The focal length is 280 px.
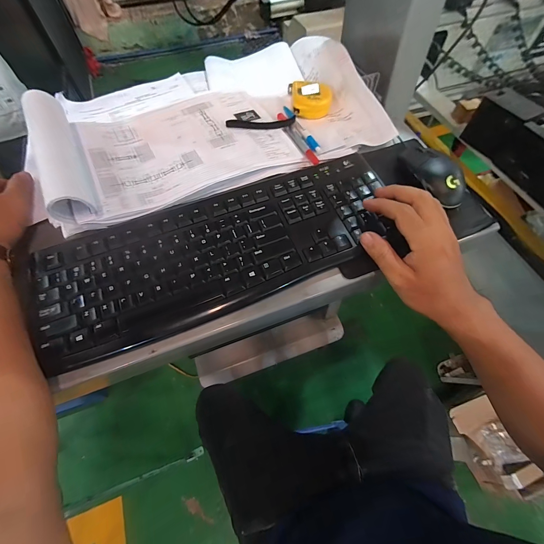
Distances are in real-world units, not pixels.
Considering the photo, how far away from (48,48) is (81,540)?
2.46 meters

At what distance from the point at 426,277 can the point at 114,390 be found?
4.868 feet

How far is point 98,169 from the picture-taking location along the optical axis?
0.35 m

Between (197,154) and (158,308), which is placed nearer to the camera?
(158,308)

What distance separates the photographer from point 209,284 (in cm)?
30.3

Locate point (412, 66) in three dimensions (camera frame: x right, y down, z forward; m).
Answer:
(0.229, -0.335, 0.451)

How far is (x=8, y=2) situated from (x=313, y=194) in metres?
2.08

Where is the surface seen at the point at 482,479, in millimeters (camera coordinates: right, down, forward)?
(793, 781, 1038)

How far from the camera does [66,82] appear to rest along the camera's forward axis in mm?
1729

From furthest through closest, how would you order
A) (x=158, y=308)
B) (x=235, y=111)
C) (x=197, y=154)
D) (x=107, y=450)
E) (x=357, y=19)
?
1. (x=107, y=450)
2. (x=357, y=19)
3. (x=235, y=111)
4. (x=197, y=154)
5. (x=158, y=308)

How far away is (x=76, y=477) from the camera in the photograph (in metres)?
1.09

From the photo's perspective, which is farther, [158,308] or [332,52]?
[332,52]

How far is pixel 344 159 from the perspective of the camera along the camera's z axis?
15.31 inches

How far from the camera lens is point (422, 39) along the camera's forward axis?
42.7cm

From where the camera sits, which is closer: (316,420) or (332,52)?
(332,52)

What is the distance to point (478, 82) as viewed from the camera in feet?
6.60

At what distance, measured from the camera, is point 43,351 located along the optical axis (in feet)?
0.89

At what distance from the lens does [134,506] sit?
1048mm

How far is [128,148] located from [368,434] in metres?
0.70

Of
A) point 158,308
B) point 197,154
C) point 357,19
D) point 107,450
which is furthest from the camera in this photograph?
point 107,450

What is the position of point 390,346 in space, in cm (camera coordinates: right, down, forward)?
(56.9, 36.0, 132.7)

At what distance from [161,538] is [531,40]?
11.202 ft

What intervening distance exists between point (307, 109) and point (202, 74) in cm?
22.1
